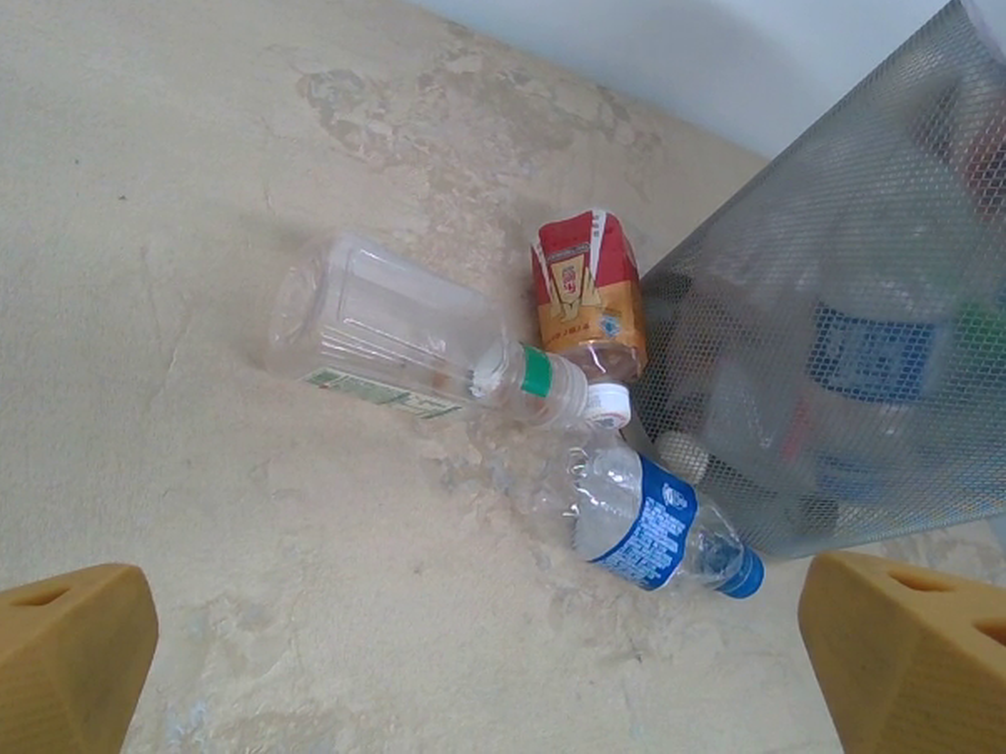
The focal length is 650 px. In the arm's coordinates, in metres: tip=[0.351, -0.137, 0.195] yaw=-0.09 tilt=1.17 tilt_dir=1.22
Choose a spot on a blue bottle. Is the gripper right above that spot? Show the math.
Blue bottle: pixel (656, 529)
Where the gripper would land: (188, 722)
Error right in the image ≈ 0.188 m
Error up in the image ≈ 0.092 m
Image right, in the arm's axes = (cos(yaw), sin(yaw)) = (cos(-0.09), sin(-0.09)) = (0.996, -0.090)
Image up, in the arm's axes = (-sin(yaw), cos(yaw)) = (0.090, 0.996)
Move = error right × image right + error up × image up = 0.188 × (0.996, -0.090) + 0.092 × (0.090, 0.996) = (0.196, 0.075) m
Target = tip + move = (0.351, -0.137) + (0.196, 0.075) = (0.547, -0.062) m
Distance to move = √(0.196² + 0.075²) = 0.210 m
Lined up (within 0.02 m)? 0.210 ≥ 0.02, so no
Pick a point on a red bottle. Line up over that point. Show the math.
Red bottle: pixel (589, 296)
Where the gripper would land: (188, 722)
Error right in the image ≈ 0.150 m
Error up in the image ≈ 0.215 m
Image right, in the arm's axes = (cos(yaw), sin(yaw)) = (cos(-0.09), sin(-0.09)) = (0.996, -0.090)
Image up, in the arm's axes = (-sin(yaw), cos(yaw)) = (0.090, 0.996)
Move = error right × image right + error up × image up = 0.150 × (0.996, -0.090) + 0.215 × (0.090, 0.996) = (0.169, 0.201) m
Target = tip + move = (0.351, -0.137) + (0.169, 0.201) = (0.520, 0.064) m
Distance to move = √(0.169² + 0.201²) = 0.263 m
Lined up before the move (within 0.02 m)? 0.263 ≥ 0.02, so no
